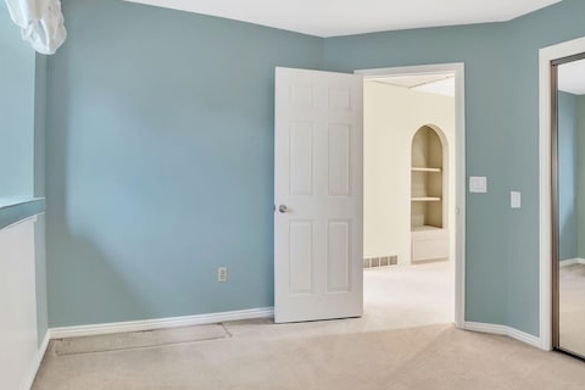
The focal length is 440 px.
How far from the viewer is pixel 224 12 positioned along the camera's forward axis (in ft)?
10.7

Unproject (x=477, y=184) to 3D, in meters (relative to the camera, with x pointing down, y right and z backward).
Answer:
(-0.08, 1.40, -3.39)

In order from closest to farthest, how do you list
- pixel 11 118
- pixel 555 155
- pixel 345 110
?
pixel 11 118, pixel 555 155, pixel 345 110

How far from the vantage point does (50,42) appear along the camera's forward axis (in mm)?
2263

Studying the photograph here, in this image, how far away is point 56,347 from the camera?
2.80 m

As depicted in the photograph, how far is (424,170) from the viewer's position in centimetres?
629

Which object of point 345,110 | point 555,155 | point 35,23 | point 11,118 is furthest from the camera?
point 345,110

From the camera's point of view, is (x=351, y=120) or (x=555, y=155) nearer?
(x=555, y=155)

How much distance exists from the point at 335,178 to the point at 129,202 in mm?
1598

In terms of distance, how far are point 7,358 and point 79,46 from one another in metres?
2.05

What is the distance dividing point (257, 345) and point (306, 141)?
156cm

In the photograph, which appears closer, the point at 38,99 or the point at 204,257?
the point at 38,99

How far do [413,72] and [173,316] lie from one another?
2658mm

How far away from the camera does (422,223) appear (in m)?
6.76

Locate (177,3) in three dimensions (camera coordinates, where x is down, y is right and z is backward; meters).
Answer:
(-1.37, -0.82, -3.08)

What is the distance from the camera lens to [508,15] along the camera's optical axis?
125 inches

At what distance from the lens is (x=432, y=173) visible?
6801 mm

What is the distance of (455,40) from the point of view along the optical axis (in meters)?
3.42

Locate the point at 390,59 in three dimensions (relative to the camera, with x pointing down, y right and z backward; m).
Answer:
(-1.11, 0.80, -3.57)

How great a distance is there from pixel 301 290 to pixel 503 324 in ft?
4.98

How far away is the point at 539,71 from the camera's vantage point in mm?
3056

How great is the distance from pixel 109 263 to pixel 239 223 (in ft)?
3.28

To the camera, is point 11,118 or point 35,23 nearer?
point 35,23
